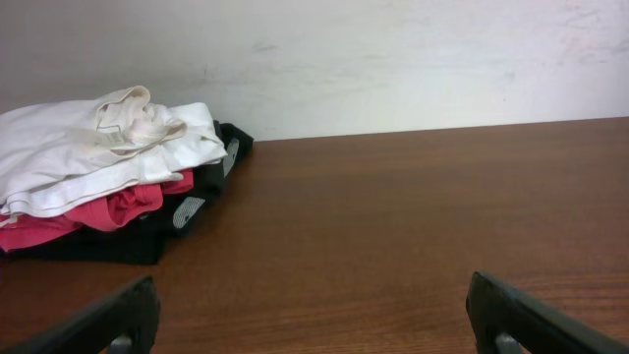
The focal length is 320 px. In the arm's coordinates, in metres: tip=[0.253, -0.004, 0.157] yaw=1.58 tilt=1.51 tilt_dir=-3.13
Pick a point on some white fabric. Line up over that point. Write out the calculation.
White fabric: pixel (193, 150)
Where the gripper would land: below the picture
Offset right in the picture ≈ -0.150 m
Offset up in the picture ≈ 0.281 m
Picture right, in the arm's axes = (cos(yaw), sin(yaw)) = (cos(1.58), sin(1.58)) = (-0.009, 1.000)
Picture up, in the arm's axes = (-sin(yaw), cos(yaw)) = (-1.000, -0.009)
Move = offset right · picture right + offset up · picture up = -0.150 · (-0.009, 1.000) + 0.281 · (-1.000, -0.009) = (-0.280, -0.153) m
Target = tip + move = (0.253, -0.004) + (-0.280, -0.153) = (-0.027, -0.157) m
Length of the move = √((-0.280)² + (-0.153)²) = 0.319 m
Lined up already (within 0.02 m)? 0.319 ≥ 0.02, so no
